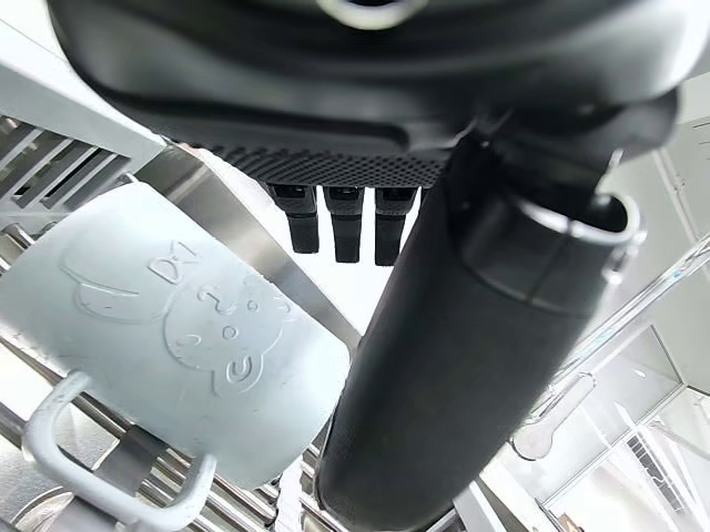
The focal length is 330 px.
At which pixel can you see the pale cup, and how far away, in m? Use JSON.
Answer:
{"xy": [168, 321], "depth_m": 0.114}

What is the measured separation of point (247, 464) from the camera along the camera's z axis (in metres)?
0.121

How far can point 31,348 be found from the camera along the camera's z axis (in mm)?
104

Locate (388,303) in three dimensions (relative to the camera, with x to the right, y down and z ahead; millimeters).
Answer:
(3, 4, 59)

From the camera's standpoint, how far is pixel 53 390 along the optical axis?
0.094 meters

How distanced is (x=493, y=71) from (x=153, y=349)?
0.406 ft

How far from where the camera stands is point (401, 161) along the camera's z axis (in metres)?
0.068

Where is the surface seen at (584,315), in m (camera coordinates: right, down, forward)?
(0.031, 0.005, 0.048)

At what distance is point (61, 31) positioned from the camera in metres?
0.042

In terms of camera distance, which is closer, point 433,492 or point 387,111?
point 387,111

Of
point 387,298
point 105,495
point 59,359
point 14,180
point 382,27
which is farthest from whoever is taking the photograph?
point 14,180

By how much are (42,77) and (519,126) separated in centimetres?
16.6

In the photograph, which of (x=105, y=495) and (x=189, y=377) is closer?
(x=105, y=495)

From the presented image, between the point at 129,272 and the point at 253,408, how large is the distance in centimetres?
6.4

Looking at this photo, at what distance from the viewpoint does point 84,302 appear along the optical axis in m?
0.106

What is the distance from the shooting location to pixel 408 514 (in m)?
0.074

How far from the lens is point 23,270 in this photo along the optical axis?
0.101 meters

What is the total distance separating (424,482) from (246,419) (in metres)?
0.076
